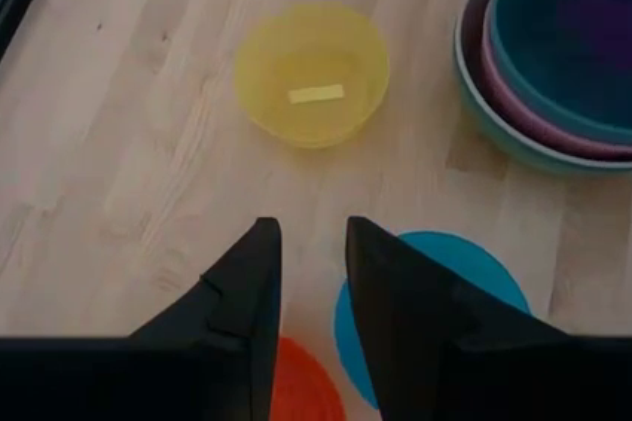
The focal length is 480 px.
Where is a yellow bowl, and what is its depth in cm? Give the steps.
Position in the image: (311, 69)
Edge pixels: (235, 76), (387, 76)
Size in pixels = 387 - 235 = 152 px
True size ~ 12.0 cm
Depth = focal length * true size / size in pixels = 480 * 12.0 / 152 = 37.9 cm
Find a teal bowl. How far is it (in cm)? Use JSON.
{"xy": [619, 21], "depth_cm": 29.1}
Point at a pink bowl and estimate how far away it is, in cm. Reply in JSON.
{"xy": [524, 118], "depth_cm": 29.4}
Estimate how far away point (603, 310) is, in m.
0.32
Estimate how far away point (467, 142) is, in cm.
37.4
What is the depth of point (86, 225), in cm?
40.4
